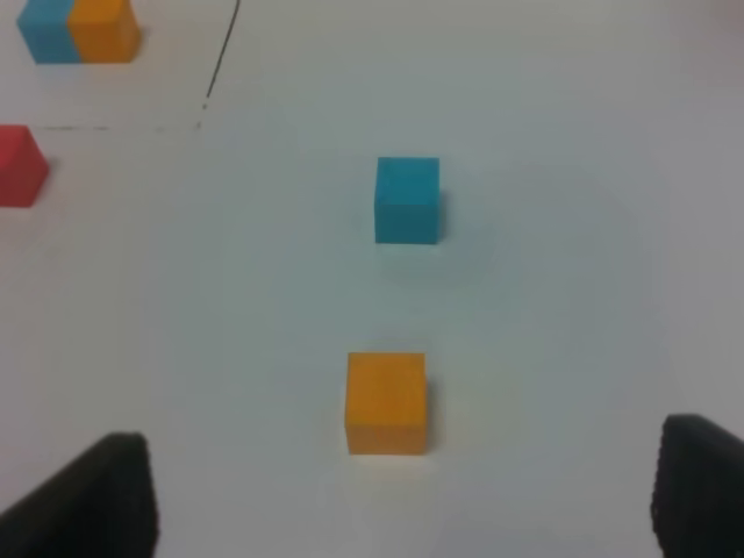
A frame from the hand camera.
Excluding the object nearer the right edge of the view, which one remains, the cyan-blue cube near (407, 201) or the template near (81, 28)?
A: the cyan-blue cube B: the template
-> B
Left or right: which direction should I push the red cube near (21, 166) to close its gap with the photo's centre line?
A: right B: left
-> A
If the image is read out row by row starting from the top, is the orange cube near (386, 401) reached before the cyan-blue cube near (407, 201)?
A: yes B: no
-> B
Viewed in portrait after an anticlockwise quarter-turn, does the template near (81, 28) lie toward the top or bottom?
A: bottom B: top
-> A
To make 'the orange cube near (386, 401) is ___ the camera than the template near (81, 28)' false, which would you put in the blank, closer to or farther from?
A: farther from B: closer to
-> A
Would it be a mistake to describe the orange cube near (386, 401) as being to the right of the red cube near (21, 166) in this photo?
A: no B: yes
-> A
